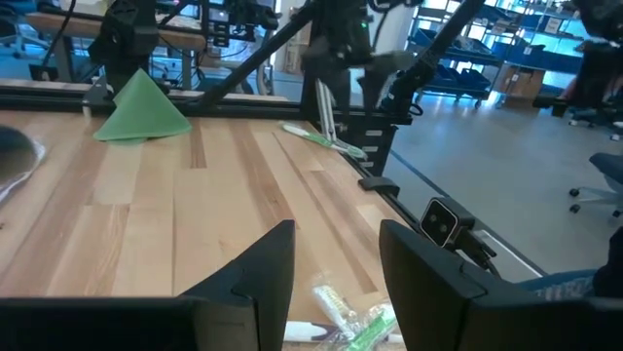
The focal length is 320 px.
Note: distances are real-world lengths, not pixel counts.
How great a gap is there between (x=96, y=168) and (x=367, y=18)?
1.360 feet

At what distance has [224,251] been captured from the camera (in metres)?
0.31

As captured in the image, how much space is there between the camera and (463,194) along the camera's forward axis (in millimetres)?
2406

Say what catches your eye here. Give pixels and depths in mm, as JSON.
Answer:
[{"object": "green toothbrush", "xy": [323, 140], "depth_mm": 599}]

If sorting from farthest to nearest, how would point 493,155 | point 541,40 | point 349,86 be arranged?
point 541,40 > point 493,155 > point 349,86

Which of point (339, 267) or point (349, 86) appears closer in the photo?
point (339, 267)

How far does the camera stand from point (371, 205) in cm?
43.0

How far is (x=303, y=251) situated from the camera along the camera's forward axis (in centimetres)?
32.7

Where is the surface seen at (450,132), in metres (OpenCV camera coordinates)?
(1.672, -0.567, 3.843)

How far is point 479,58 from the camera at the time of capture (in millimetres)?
4460

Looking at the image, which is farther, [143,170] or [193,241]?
[143,170]

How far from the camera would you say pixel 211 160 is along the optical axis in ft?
1.54

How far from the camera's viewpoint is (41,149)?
0.41 m

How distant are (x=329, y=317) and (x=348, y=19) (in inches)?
14.68

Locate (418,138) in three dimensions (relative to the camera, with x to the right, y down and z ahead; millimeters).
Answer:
(1131, -427, 3406)

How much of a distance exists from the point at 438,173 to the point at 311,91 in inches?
90.46

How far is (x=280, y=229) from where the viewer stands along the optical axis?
0.09 meters

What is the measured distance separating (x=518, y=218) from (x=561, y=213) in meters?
0.49
